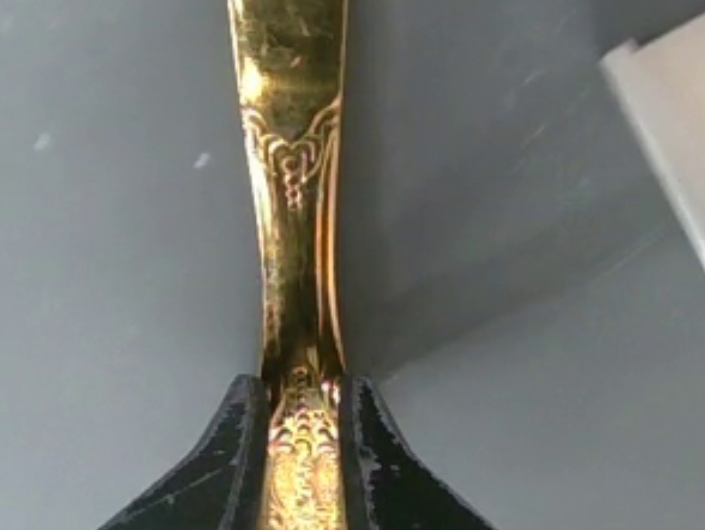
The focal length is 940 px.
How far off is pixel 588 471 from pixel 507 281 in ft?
0.14

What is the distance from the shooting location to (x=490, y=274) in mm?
145

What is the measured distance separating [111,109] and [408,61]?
4.2 centimetres

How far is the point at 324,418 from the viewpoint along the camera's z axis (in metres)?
0.12

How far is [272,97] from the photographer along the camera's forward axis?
127 millimetres

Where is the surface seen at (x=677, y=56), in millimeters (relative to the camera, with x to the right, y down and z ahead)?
(41, -26, 119)

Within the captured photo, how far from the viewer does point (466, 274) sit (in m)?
0.14

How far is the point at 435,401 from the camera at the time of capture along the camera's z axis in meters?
0.16

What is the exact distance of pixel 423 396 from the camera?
157 millimetres

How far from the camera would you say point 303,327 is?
14.4 cm

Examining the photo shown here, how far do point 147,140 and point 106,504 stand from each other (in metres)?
0.07

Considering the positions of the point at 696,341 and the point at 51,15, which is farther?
the point at 696,341

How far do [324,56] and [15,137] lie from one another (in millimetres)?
47

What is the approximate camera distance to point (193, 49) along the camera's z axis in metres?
0.13

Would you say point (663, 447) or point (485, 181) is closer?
point (485, 181)

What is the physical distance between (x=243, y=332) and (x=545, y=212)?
0.167 feet

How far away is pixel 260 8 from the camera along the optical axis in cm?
12.2

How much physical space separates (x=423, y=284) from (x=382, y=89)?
0.03m

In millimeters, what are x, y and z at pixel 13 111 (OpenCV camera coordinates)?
(-49, -22, 133)

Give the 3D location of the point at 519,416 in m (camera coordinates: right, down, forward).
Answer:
(0.028, 0.025, 0.158)
